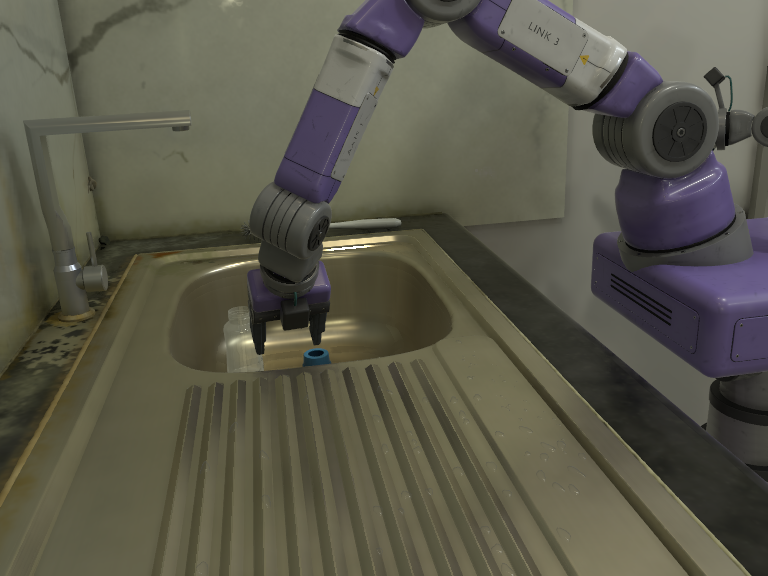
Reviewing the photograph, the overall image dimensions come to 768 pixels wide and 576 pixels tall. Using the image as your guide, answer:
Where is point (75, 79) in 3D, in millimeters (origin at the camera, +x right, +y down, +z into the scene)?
(-525, -355, 1204)

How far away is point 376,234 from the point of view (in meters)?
1.257

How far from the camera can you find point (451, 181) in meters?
1.378

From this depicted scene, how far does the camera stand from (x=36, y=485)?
56.7 centimetres

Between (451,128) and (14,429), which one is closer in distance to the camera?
(14,429)

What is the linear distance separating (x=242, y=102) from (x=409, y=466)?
87.8 centimetres

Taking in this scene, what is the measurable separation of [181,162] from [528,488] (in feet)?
3.128

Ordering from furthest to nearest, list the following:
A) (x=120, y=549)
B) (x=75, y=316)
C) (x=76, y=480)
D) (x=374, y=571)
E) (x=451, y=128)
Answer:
(x=451, y=128)
(x=75, y=316)
(x=76, y=480)
(x=120, y=549)
(x=374, y=571)

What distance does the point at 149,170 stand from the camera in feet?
4.175

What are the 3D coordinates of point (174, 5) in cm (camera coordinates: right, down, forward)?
(-35.4, -47.7, 119.5)

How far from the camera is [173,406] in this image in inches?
27.80

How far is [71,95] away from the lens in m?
1.191

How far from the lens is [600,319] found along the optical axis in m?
1.546

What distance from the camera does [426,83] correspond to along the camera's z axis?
1310mm

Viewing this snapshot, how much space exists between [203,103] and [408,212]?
0.429 metres

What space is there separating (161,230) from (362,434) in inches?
32.09

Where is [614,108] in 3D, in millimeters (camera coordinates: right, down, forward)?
(261, -203, 800)

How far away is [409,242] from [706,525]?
2.633ft

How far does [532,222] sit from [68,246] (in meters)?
0.895

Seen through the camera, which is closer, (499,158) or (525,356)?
(525,356)

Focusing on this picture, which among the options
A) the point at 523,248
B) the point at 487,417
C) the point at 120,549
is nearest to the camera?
the point at 120,549

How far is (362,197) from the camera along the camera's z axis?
4.453ft

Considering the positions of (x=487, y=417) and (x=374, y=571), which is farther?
(x=487, y=417)
